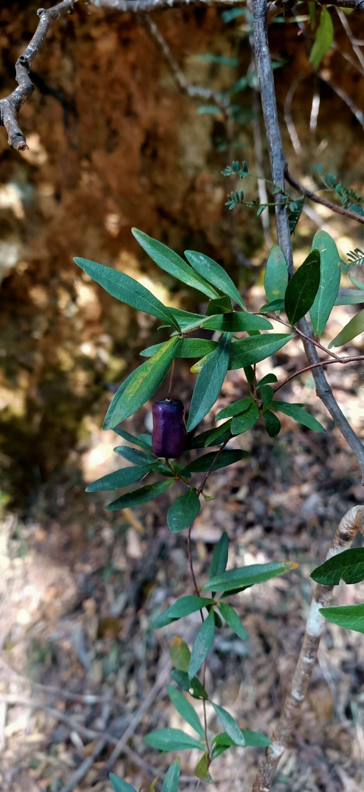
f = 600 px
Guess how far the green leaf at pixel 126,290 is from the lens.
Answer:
Approx. 199 mm
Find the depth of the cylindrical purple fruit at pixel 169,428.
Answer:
Approx. 231 mm
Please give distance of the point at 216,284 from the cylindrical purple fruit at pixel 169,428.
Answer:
Approx. 57 mm
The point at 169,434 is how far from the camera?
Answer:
Approx. 232 mm
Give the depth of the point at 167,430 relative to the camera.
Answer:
Approx. 231 mm
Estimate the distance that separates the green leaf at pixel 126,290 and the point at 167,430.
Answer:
Approx. 59 mm
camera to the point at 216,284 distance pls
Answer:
Approx. 224 mm
